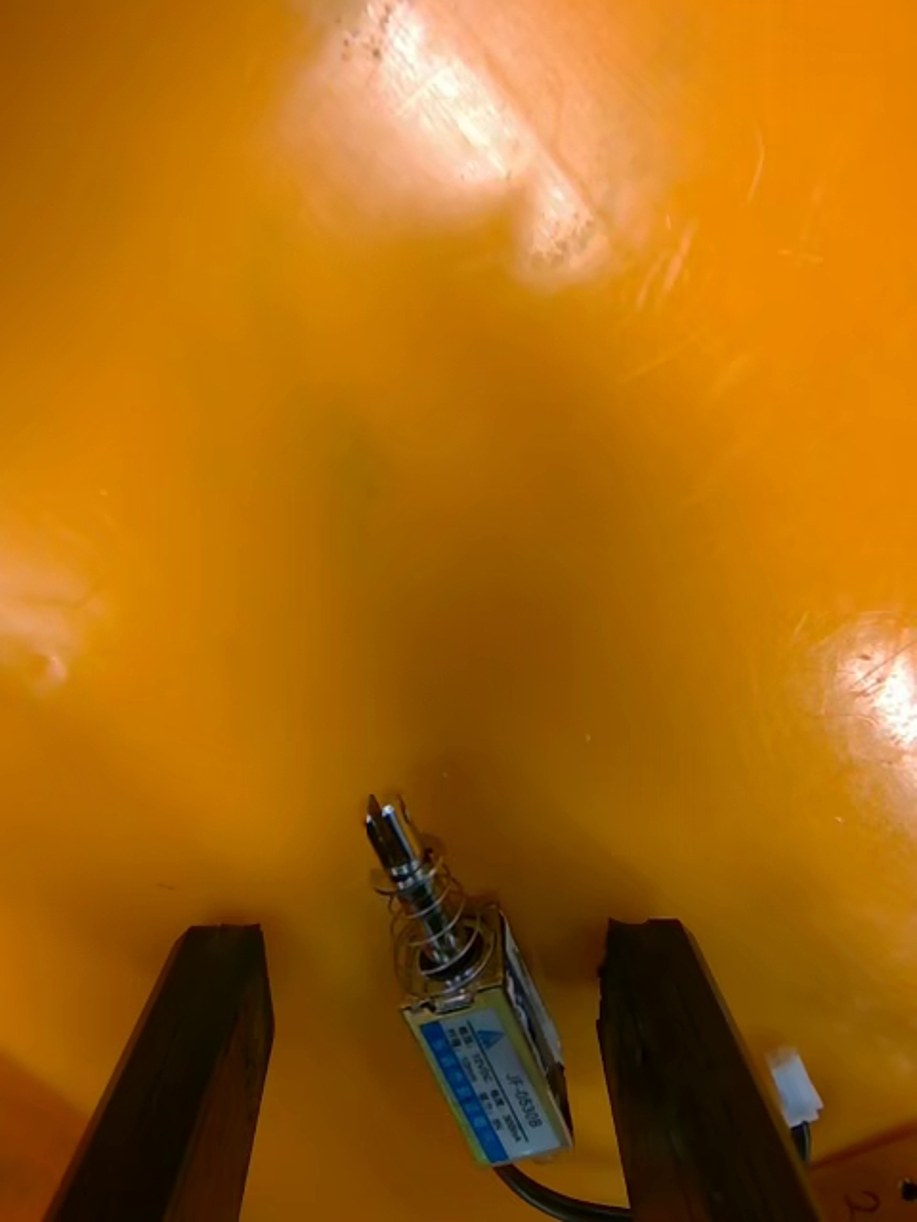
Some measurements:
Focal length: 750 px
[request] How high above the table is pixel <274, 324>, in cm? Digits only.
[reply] 0.0
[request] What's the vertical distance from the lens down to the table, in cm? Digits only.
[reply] 8.0
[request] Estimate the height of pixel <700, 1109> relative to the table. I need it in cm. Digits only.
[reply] 2.9
